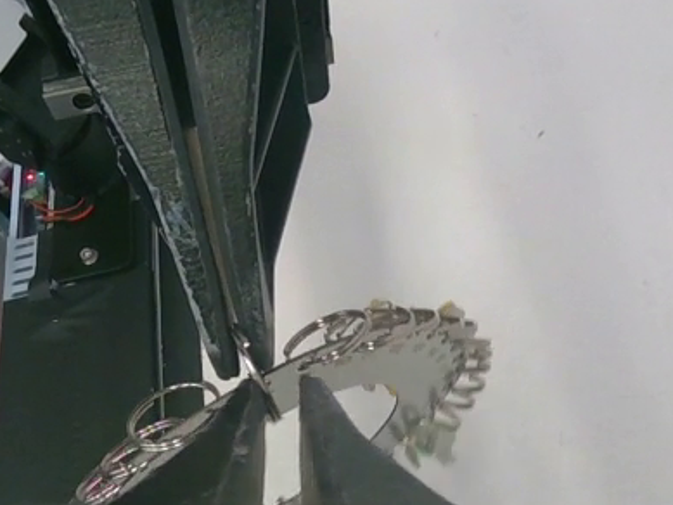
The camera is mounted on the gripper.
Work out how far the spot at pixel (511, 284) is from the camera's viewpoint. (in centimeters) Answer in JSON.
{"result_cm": 46.8}
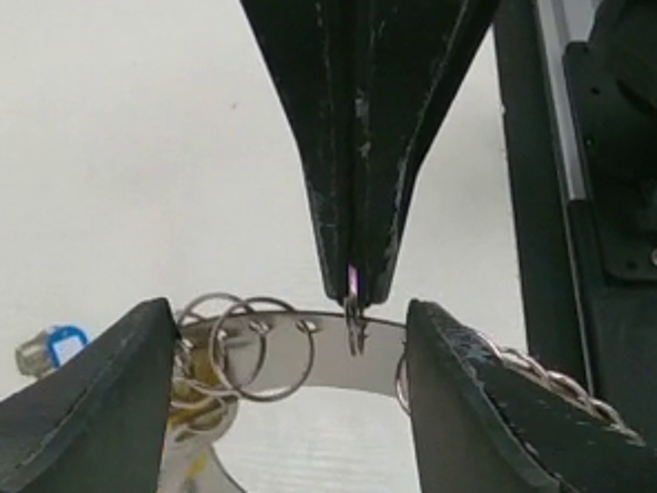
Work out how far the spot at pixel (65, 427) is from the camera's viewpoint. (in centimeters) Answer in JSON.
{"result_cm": 9.0}
